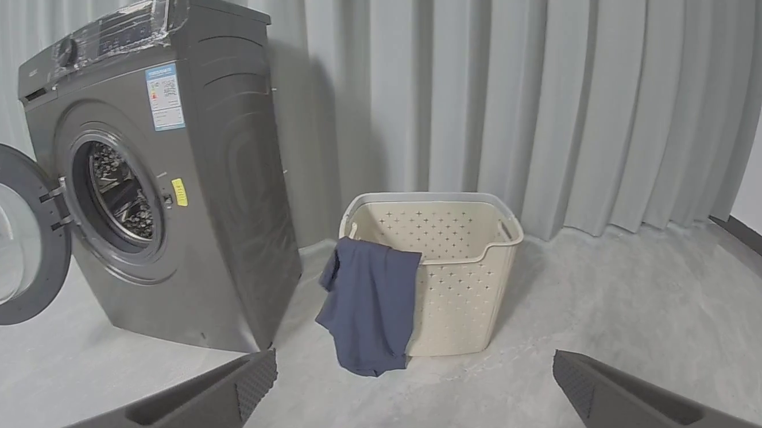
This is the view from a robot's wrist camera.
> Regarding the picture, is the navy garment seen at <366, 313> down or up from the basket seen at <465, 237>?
down
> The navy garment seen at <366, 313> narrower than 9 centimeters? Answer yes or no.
no
